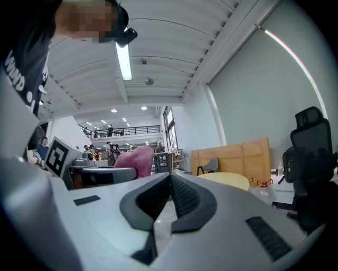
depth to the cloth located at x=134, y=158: 154 mm.
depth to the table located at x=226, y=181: 595 mm.
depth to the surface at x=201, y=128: 2081 mm.
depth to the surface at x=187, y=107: 2742 mm.
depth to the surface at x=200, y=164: 2051 mm.
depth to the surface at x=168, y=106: 2892 mm.
